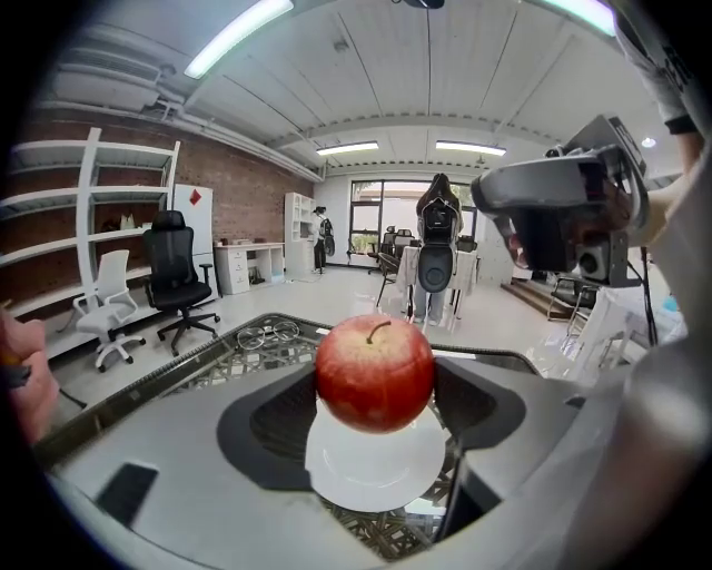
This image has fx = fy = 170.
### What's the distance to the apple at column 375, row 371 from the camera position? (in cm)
The apple at column 375, row 371 has a depth from the camera of 6.7 cm.

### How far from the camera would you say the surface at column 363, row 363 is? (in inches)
Seen from the camera, the surface at column 363, row 363 lies at a depth of 2.7 in.

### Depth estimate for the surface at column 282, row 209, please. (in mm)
In camera coordinates, the surface at column 282, row 209 has a depth of 3086 mm.

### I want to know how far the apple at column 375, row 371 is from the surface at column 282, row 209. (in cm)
In the real scene, the apple at column 375, row 371 and the surface at column 282, row 209 are separated by 379.6 cm, point to point.

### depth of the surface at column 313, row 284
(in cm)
The surface at column 313, row 284 lies at roughly 269.9 cm from the camera.

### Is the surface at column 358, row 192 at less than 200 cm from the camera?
no

